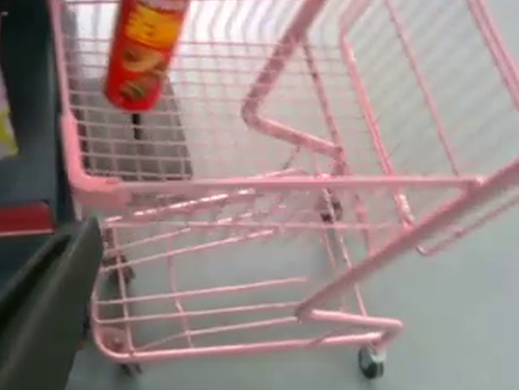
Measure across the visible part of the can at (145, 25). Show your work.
Actual span ≈ 6.0 cm
Endpoints: (118, 20), (179, 32)
Apparent span = sqrt((179 - 118)^2 + (32 - 20)^2) = 62 px
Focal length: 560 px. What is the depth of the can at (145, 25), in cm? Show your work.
Depth = focal length * actual span / apparent span = 560 * 6.0 / 62 = 54.2 cm
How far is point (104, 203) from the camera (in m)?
0.479
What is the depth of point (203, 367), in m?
1.150
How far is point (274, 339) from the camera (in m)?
1.182
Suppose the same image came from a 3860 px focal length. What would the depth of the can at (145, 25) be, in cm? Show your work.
Depth = focal length * actual span / apparent span = 3860 * 6.0 / 62 = 373.5 cm
